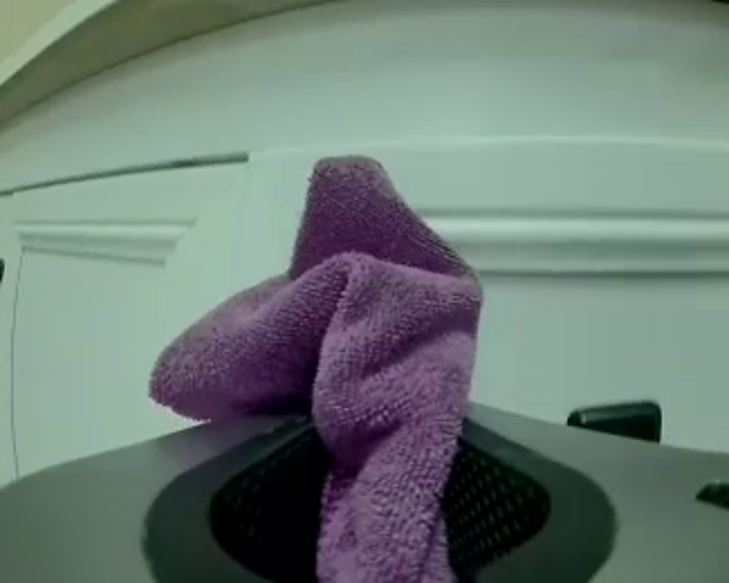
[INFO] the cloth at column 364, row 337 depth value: 7.8 cm
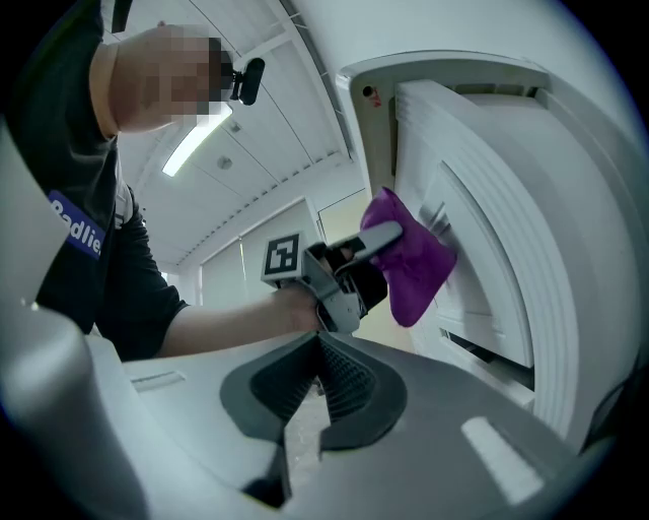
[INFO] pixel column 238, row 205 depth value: 285.4 cm
